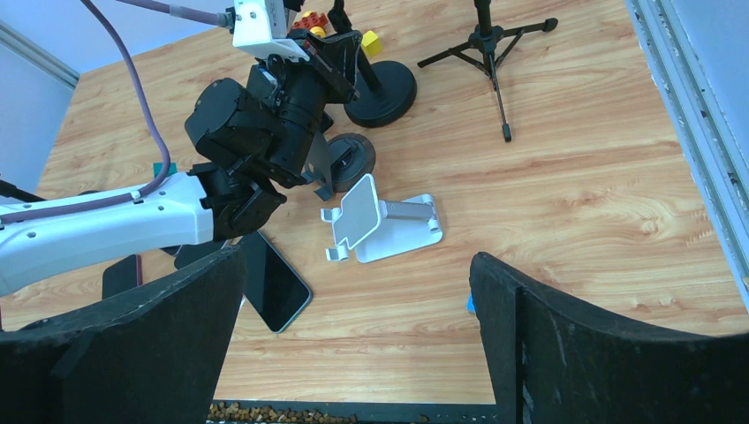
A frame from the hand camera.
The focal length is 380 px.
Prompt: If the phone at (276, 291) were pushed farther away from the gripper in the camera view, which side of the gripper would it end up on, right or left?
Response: left

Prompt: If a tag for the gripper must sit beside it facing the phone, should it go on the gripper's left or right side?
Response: left

